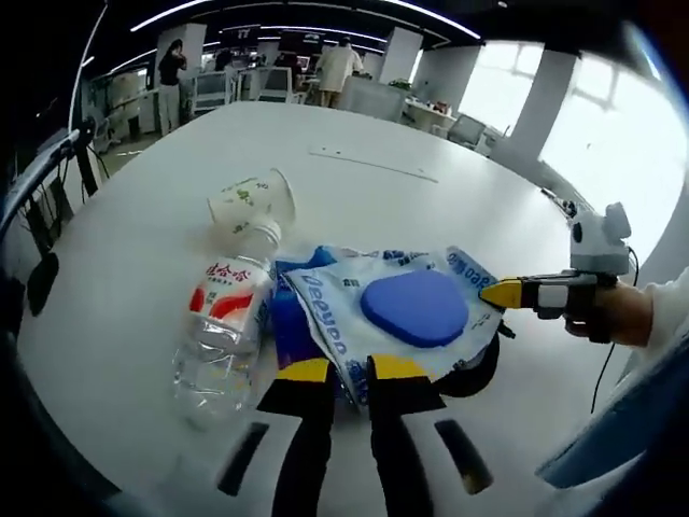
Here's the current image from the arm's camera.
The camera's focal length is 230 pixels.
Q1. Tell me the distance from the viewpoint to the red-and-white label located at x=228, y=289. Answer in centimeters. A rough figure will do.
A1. 13 centimeters

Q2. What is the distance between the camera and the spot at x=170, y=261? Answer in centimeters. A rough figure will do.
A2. 19 centimeters

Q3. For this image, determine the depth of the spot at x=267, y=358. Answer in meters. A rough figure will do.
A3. 0.16 meters

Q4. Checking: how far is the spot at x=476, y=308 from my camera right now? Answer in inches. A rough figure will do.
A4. 8 inches

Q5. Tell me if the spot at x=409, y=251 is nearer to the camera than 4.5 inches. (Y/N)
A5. N

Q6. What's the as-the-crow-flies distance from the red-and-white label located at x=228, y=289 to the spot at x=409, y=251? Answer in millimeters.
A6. 214 millimeters

